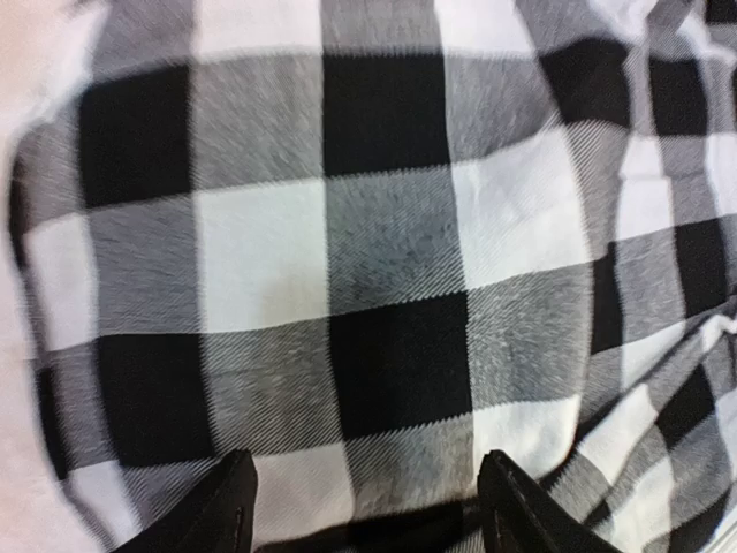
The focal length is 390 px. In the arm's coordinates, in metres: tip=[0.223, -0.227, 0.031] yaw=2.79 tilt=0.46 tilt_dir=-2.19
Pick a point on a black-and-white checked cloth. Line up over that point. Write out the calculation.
Black-and-white checked cloth: at (372, 242)
Going straight down, the gripper lands at: (360, 449)
Gap right in the image: about 0.004 m
Gap up in the image: about 0.061 m
Image right, in the arm's axes = (cos(yaw), sin(yaw)) = (cos(2.79), sin(2.79)) = (-0.939, 0.344)
Image up, in the arm's axes = (-sin(yaw), cos(yaw)) = (-0.344, -0.939)
Move = gap right * image right + gap up * image up = 0.004 * (-0.939, 0.344) + 0.061 * (-0.344, -0.939) = (-0.025, -0.056) m
Target = tip + move = (0.223, -0.227) + (-0.025, -0.056) = (0.198, -0.283) m
Length of the move = sqrt((-0.025)^2 + (-0.056)^2) = 0.061 m
Lined up to begin with (within 0.02 m)? 0.061 >= 0.02, so no
